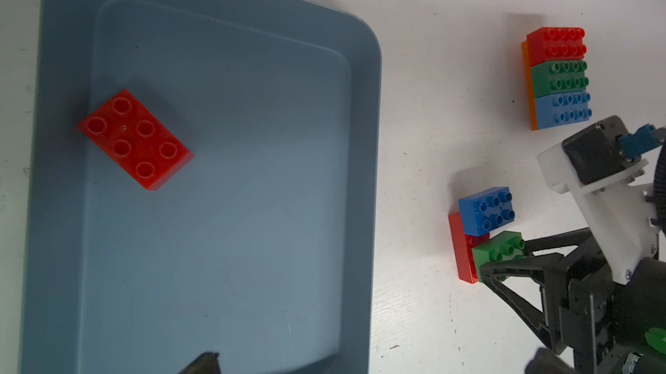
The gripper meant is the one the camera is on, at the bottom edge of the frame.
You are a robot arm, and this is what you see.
Right now, the lone red brick at 136,139 is 18.3 cm from the gripper tips.
